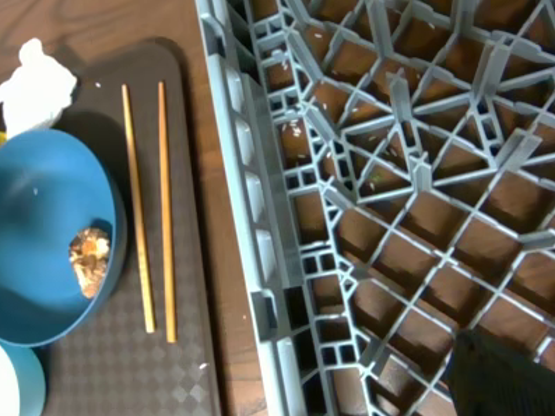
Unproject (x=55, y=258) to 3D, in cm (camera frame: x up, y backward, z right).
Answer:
(-5.2, -43.7, -22.6)

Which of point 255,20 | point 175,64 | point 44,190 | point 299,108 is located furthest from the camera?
point 44,190

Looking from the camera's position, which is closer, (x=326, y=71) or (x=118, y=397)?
(x=326, y=71)

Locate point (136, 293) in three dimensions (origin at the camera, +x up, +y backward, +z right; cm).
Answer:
(-7.9, -40.6, -13.0)

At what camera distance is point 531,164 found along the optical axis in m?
0.318

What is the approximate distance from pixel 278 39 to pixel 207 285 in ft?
0.709

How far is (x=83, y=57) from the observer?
0.463 m

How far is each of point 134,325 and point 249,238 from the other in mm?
190

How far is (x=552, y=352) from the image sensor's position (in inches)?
12.28

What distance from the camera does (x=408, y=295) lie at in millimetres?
337

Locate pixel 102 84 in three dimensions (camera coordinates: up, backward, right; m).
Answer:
(0.127, -0.446, -0.179)

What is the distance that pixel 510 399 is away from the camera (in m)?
0.069

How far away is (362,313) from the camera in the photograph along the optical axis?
348 millimetres

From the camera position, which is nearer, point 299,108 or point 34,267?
point 299,108

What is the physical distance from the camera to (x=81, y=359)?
1.362ft

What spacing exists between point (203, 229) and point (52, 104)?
218mm

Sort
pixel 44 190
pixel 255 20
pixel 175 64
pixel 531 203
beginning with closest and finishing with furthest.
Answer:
pixel 531 203 → pixel 255 20 → pixel 175 64 → pixel 44 190

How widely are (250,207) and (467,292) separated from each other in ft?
0.532

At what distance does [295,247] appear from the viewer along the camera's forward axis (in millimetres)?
347

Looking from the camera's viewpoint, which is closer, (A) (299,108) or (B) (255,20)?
(A) (299,108)

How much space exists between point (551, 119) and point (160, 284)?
12.50 inches

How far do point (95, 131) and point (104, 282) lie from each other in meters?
0.163

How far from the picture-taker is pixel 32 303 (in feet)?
1.418
